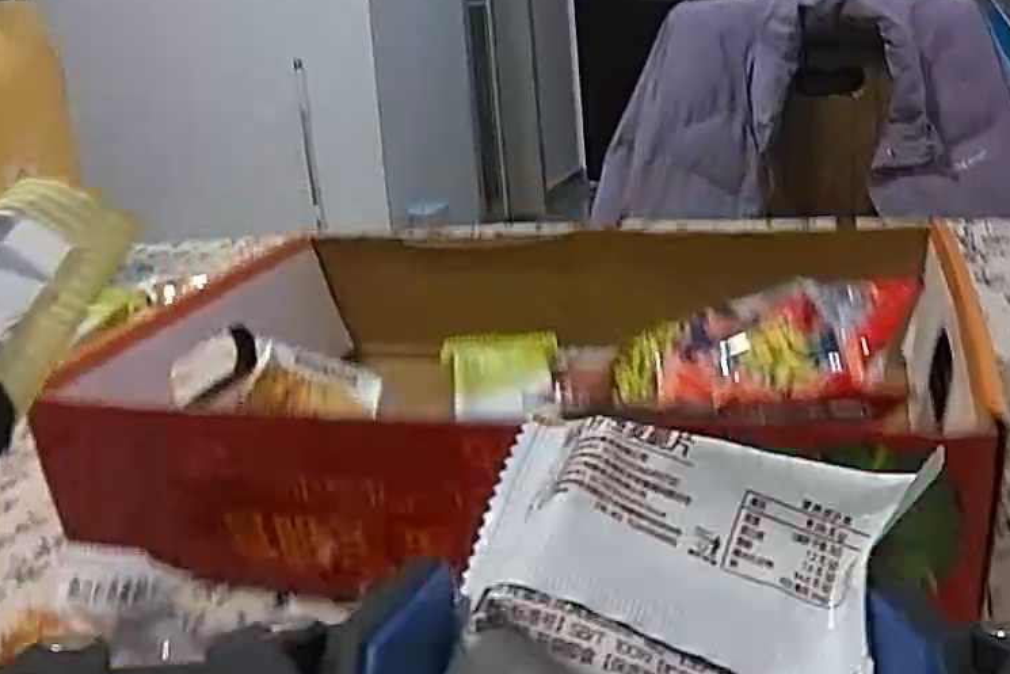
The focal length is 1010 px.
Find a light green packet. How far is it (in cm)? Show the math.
Pixel: (496, 374)
Edge pixels: (450, 378), (553, 372)
Span in the image = √((553 - 450)² + (378 - 372)²) = 103 px
Real span ≈ 4.5 cm
Distance = focal length · real span / span in the image = 1010 · 4.5 / 103 = 44.1 cm
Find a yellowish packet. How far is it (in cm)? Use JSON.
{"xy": [279, 381], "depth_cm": 34.9}
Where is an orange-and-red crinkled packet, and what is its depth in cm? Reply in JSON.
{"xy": [754, 361], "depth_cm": 28.3}
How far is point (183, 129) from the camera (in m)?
2.948
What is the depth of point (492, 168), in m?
3.928
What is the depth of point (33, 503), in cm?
38.1
